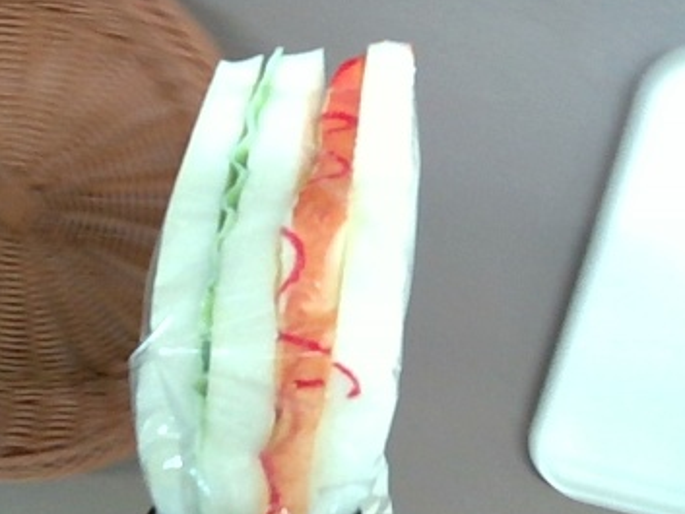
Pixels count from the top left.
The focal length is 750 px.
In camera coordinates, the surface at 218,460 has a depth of 12.6 centimetres.
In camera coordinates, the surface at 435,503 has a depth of 46.4 centimetres.
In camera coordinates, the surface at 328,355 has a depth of 13.5 centimetres.
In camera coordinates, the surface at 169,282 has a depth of 14.6 centimetres.
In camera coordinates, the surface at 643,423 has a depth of 44.3 centimetres.
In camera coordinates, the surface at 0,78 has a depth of 40.9 centimetres.
